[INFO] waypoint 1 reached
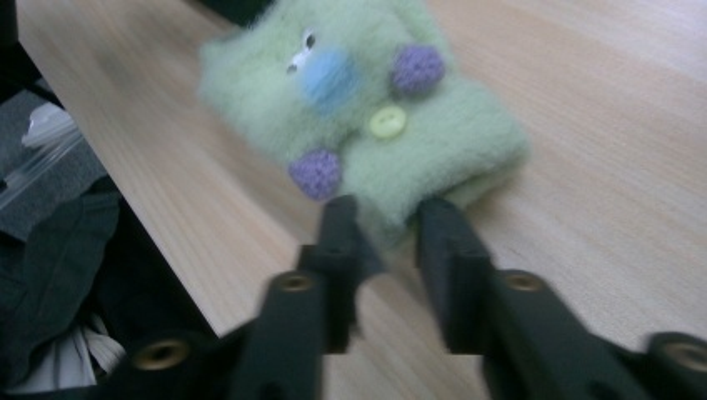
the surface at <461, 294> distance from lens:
7cm.
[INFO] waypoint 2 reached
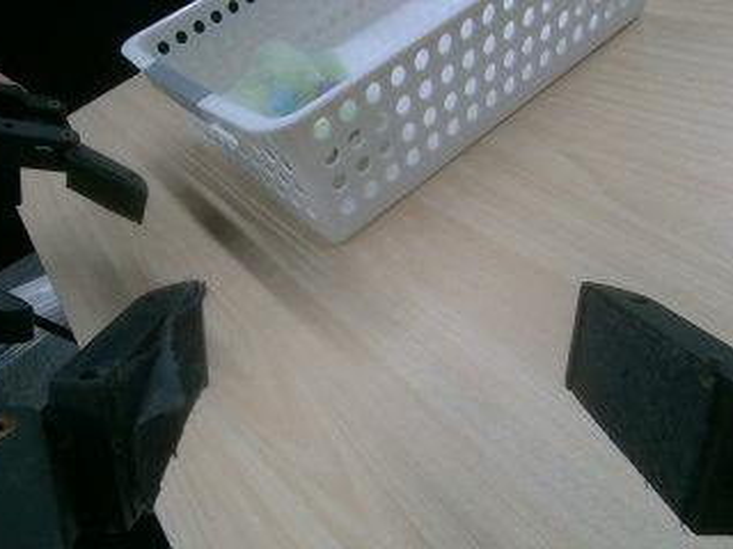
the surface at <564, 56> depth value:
30cm.
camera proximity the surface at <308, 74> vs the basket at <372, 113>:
The basket at <372, 113>.
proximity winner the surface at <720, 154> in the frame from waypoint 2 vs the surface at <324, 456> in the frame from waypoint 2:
The surface at <324, 456> in the frame from waypoint 2.
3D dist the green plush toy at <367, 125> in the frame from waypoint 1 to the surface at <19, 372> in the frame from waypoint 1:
27cm.
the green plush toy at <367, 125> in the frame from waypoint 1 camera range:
10cm.
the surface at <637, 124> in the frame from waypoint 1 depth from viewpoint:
13cm.
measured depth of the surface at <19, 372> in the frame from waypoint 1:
22cm.
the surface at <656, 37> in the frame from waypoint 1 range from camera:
15cm.
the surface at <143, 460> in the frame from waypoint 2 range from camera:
7cm.
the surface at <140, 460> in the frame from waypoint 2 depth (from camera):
7cm.
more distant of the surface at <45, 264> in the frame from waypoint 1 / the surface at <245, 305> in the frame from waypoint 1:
The surface at <45, 264> in the frame from waypoint 1.
